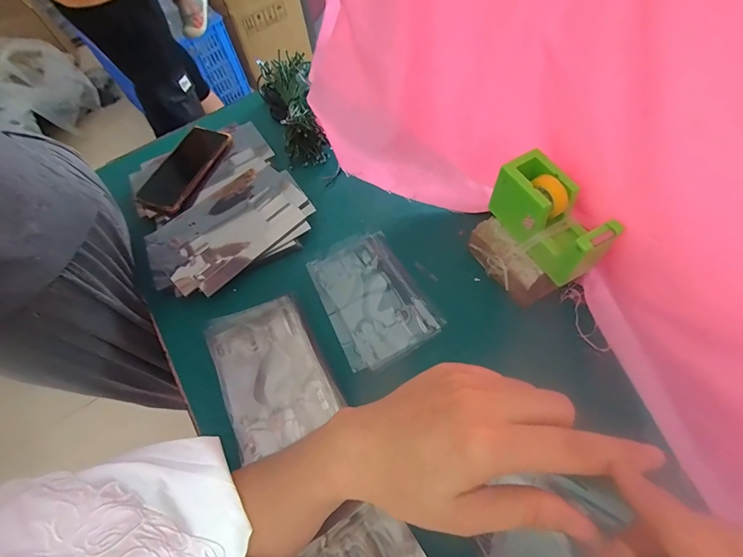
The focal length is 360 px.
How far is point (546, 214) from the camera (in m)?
0.356
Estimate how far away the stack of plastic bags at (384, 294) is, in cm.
45.8
